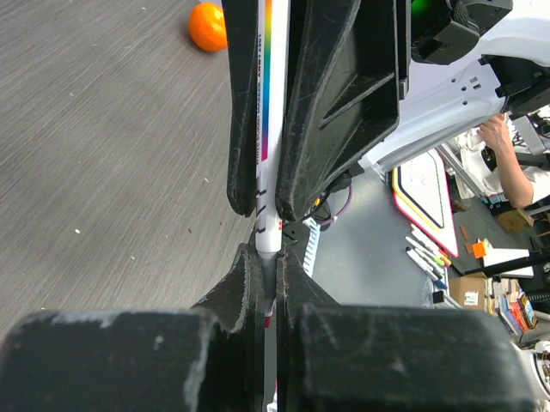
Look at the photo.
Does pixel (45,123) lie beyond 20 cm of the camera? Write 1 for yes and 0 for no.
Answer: 1
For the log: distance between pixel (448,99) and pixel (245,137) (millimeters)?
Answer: 401
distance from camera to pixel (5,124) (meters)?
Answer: 0.339
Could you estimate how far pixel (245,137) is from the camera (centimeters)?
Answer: 12.6
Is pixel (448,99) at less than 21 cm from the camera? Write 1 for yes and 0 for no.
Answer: 0
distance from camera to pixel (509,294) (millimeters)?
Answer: 2577
